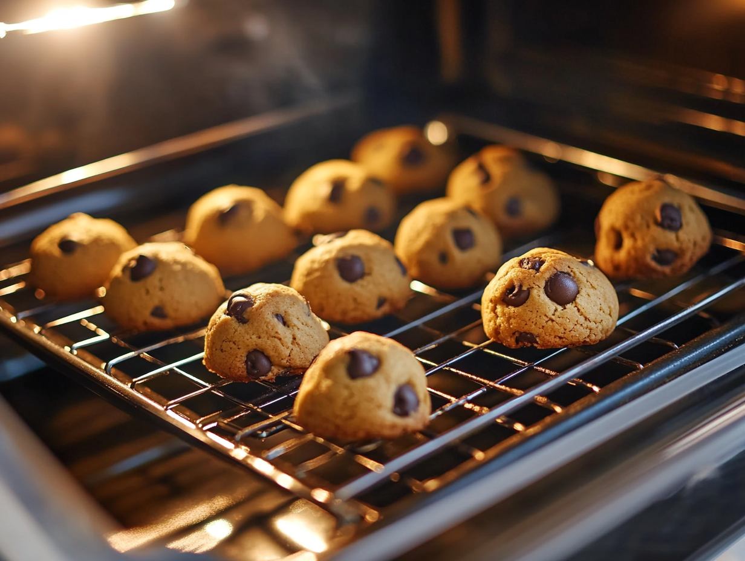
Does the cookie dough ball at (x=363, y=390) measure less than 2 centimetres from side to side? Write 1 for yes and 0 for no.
0
